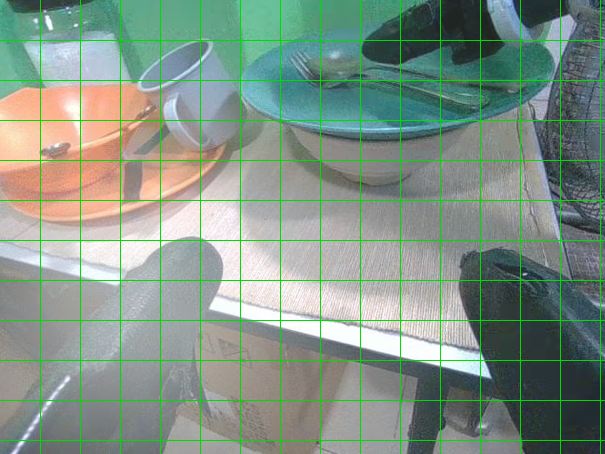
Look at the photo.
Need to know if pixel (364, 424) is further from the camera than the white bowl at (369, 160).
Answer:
yes
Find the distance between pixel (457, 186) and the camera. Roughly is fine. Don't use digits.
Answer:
thirty centimetres
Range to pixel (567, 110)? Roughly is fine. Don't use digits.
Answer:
fifty-one centimetres
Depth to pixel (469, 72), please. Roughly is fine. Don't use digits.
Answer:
twenty-nine centimetres
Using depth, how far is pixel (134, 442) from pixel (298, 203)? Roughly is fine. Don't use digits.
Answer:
twenty-four centimetres
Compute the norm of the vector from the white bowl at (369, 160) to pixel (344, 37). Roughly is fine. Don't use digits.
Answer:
seventeen centimetres
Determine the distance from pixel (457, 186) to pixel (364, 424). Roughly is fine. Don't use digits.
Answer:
sixty-five centimetres
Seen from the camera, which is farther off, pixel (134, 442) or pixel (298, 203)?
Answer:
pixel (298, 203)
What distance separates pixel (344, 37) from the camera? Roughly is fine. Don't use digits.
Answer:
thirty-six centimetres
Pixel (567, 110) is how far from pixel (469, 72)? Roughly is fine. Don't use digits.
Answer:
thirty-two centimetres
